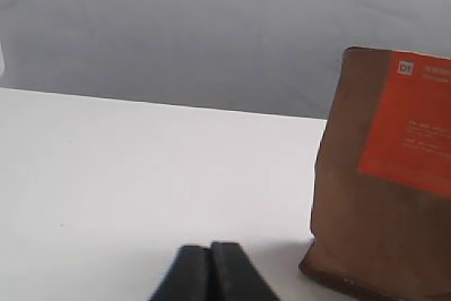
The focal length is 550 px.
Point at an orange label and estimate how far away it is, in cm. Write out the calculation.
Position in the image: (422, 183)
Opposite edges: (410, 185), (449, 60)
Size in pixels = sqrt((449 - 410)**2 + (185 - 60)**2) = 131 px
Physical size ~ 7.9 cm
Depth = focal length * physical size / size in pixels = 550 * 7.9 / 131 = 33.2 cm
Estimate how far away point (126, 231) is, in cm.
46.1
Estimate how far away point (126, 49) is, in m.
0.856
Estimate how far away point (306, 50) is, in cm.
81.5
